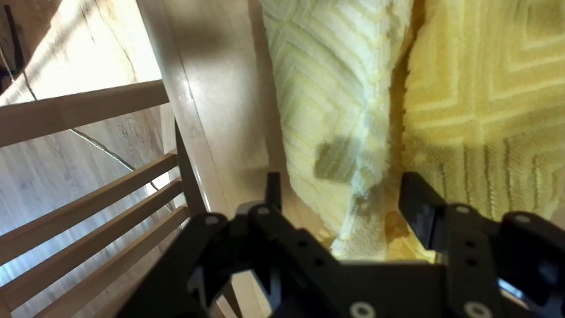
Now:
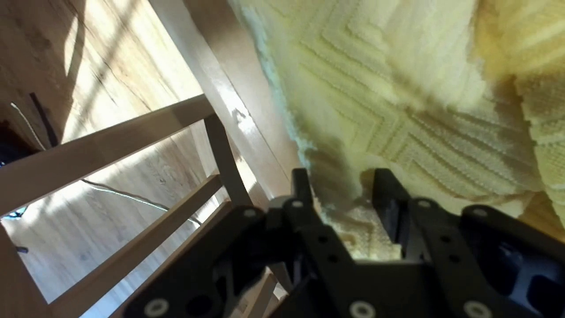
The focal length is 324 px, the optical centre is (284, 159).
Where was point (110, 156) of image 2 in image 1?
[72, 122]
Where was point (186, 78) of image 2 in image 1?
hidden
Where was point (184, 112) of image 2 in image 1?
[156, 92]
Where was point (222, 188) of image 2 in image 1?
[176, 168]
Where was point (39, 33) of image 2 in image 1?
out of view
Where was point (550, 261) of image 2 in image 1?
on the gripper
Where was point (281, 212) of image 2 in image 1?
on the gripper
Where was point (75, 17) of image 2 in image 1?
out of view
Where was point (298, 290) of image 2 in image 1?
on the gripper
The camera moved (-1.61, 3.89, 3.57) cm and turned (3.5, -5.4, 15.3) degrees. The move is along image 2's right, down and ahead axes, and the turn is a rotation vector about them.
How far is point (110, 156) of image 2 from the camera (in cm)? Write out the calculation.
Same point in image 1: (72, 122)
Lens distortion: small
With the camera's turn undone = (72, 122) rotated by (-3.5, 5.4, -15.3) degrees = (113, 193)
Parallax in y = 193 - 156 = 37 px
Pixels from centre = 193 - 159 = 34 px
Depth = (focal length × move down - pixels from centre × move ahead) / parallax = (324 × 3.89 - 34 × 3.57) / 37 = (1260.36 - 121.38) / 37 = 1138.98 / 37 = 30.8 cm
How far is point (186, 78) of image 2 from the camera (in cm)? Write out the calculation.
Same point in image 1: hidden, so can't triangulate
Estimated depth ≈ 101.3 cm
